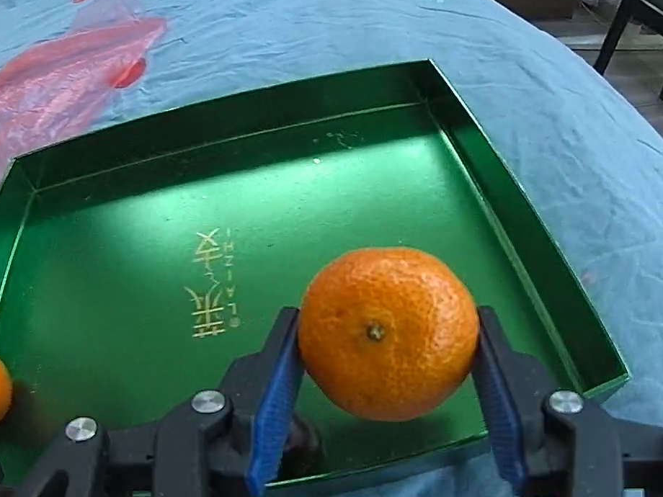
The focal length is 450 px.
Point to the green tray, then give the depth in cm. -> 508,186, 20.0cm
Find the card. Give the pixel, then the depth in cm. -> No card in this image.
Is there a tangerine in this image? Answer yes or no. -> Yes.
